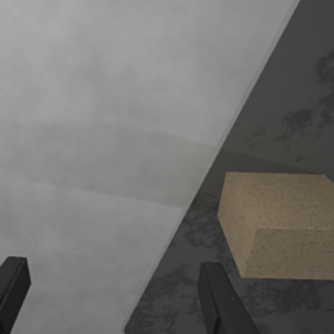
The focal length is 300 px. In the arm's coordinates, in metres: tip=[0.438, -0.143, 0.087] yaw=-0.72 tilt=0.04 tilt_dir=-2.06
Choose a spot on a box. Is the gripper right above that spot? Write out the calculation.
Box: pixel (295, 227)
Going straight down, the gripper lands at: (124, 148)
Error right in the picture ~ 0.131 m
Error up in the picture ~ -0.022 m
Picture right, in the arm's axes = (cos(yaw), sin(yaw)) = (cos(-0.72), sin(-0.72)) = (0.752, -0.659)
Picture up, in the arm's axes = (-sin(yaw), cos(yaw)) = (0.659, 0.752)
Move = error right * picture right + error up * picture up = 0.131 * (0.752, -0.659) + (-0.022) * (0.659, 0.752) = (0.084, -0.103) m
Goal = tip + move = (0.438, -0.143) + (0.084, -0.103) = (0.522, -0.246) m
Distance to move = sqrt(0.084**2 + (-0.103)**2) = 0.133 m
Lined up (within 0.02 m)? 0.133 >= 0.02, so no
